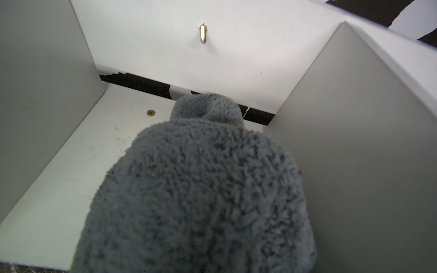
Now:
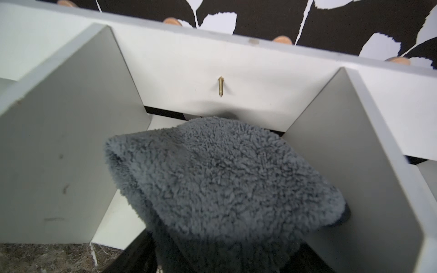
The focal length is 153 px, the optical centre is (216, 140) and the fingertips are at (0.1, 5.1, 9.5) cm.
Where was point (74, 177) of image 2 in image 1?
out of view
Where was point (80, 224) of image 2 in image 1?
out of view
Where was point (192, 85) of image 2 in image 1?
[164, 31]
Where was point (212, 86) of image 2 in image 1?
[190, 38]
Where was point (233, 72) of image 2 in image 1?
[219, 16]
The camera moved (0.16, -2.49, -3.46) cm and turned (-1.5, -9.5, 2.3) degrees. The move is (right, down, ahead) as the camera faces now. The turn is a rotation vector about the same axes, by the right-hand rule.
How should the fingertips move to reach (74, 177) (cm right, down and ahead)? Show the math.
Same point in image 1: out of view, so can't triangulate
Estimated depth ≈ 11.1 cm
Right of the camera ≈ -10.3 cm
Down from the camera ≈ 2.5 cm
Offset = (right, down, depth) − fingertips = (-10.3, 2.5, 11.1) − (0.1, 5.1, 9.5) = (-10.4, -2.6, 1.6) cm
Would the fingertips close on that exact spot? no
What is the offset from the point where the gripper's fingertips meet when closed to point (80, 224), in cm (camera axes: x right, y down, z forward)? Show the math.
Same point in image 1: out of view, so can't triangulate
Estimated depth ≈ 12.4 cm
Right of the camera ≈ -11.0 cm
Down from the camera ≈ 6.3 cm
Offset = (right, down, depth) − fingertips = (-11.0, 6.3, 12.4) − (0.1, 5.1, 9.5) = (-11.1, 1.2, 2.9) cm
Would the fingertips close on that exact spot? no
